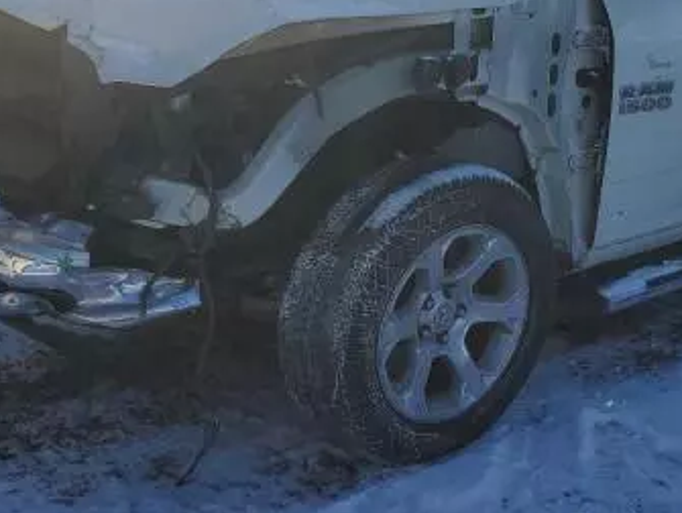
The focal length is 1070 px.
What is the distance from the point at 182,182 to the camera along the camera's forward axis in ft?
8.85

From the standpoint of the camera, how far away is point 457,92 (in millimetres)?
2896

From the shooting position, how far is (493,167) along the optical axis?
3.10 meters

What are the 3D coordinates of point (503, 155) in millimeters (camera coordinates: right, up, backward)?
(489, 302, -3172)

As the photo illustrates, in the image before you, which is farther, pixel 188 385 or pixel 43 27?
pixel 188 385

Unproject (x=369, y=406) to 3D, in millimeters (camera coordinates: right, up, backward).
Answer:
(78, -393, -2859)

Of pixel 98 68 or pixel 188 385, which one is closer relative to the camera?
pixel 98 68

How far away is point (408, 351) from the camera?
3.03 meters

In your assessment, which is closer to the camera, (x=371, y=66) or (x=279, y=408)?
(x=371, y=66)

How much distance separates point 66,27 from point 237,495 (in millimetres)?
1295

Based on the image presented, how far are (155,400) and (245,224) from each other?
1.05 m

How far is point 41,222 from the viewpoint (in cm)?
277

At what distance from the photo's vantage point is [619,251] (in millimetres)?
3502

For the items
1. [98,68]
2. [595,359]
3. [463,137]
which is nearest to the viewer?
[98,68]

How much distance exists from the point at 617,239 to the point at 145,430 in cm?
159

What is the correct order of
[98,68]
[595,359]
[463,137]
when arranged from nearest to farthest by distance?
1. [98,68]
2. [463,137]
3. [595,359]

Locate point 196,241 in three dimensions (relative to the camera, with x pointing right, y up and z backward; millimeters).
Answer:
(-347, 39, -2647)

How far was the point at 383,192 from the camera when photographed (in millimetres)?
2804

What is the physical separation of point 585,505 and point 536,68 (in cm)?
123

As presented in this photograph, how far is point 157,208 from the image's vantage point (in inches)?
107

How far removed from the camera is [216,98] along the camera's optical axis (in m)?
2.70

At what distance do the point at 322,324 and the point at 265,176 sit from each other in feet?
1.36

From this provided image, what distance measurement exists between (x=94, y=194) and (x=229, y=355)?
43.9 inches
